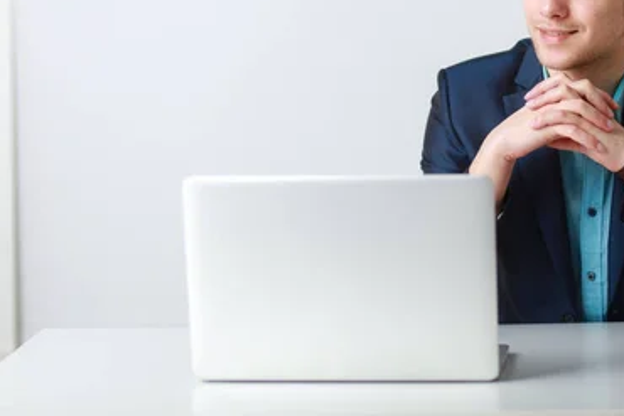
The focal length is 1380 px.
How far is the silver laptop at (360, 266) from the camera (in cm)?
166.0
